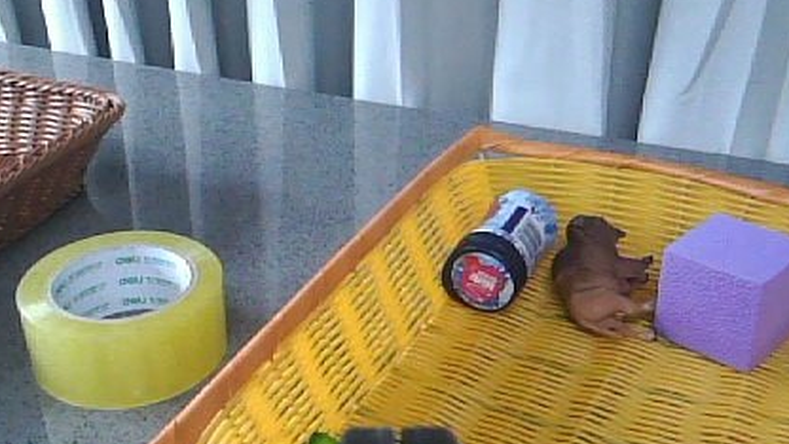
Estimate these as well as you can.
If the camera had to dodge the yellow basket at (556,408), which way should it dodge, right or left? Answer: left
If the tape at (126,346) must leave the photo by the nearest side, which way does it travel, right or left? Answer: left
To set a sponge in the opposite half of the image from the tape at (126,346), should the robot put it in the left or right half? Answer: right
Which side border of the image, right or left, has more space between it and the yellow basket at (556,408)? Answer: left
